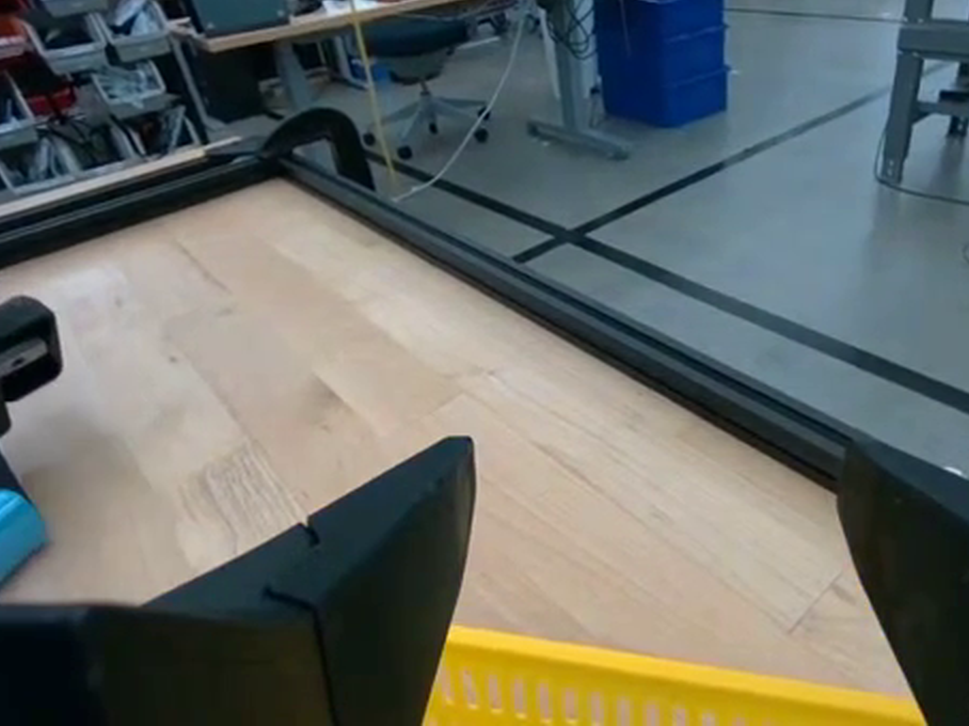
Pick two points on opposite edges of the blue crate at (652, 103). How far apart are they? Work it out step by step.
Actual size ≈ 60.2 cm
Opposite edges: (605, 106), (727, 95)
Apparent size = sqrt((727 - 605)^2 + (106 - 95)^2) = 122 px
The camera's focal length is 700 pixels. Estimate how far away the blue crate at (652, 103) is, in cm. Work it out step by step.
Depth = focal length * actual size / apparent size = 700 * 60.2 / 122 = 345.4 cm
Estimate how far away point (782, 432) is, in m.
0.290
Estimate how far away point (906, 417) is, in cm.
157.4
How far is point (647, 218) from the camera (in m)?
2.578
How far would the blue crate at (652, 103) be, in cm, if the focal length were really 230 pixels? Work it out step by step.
Depth = focal length * actual size / apparent size = 230 * 60.2 / 122 = 113.5 cm
